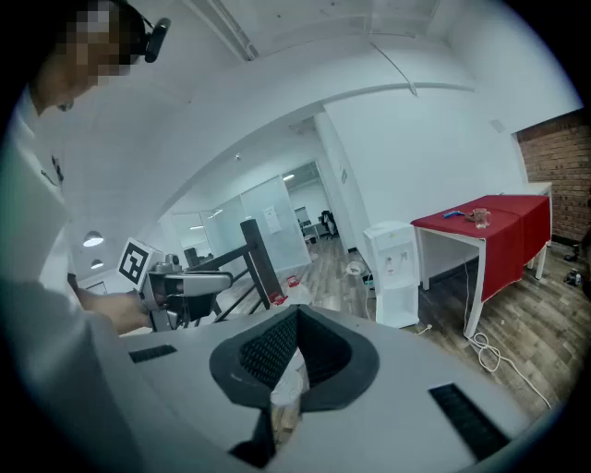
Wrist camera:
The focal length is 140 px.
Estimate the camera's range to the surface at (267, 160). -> 3.21 metres
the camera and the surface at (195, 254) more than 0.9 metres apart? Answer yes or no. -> yes
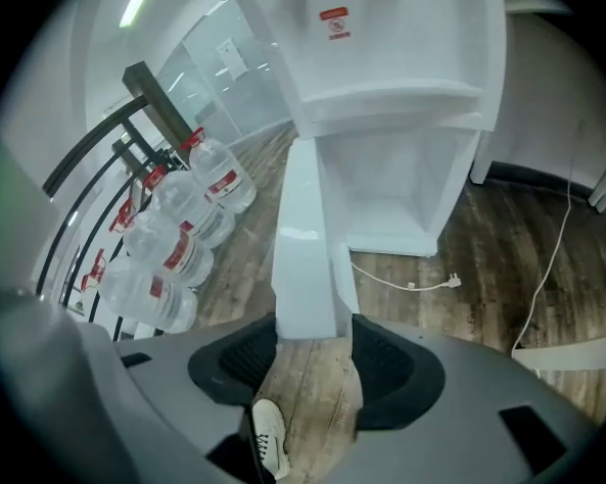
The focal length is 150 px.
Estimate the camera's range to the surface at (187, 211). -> 0.69 metres
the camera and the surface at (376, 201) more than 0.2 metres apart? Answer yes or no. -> yes
